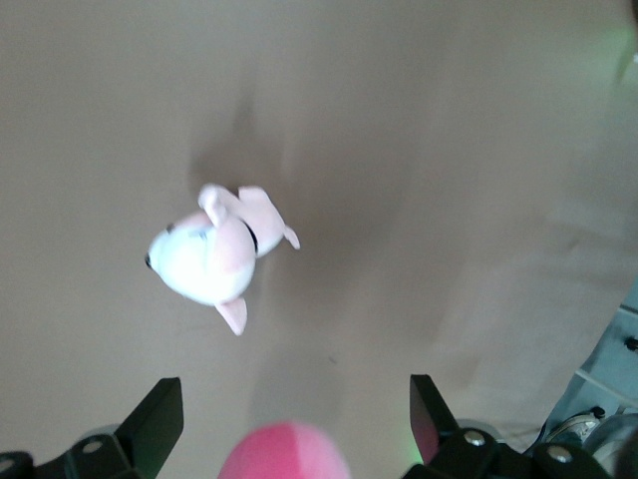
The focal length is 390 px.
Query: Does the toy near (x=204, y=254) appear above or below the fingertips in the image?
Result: Above
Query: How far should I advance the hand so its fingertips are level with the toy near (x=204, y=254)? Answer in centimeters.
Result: 23.5 cm
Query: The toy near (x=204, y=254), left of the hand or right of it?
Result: Left
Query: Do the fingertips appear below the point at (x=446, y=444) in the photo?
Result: No
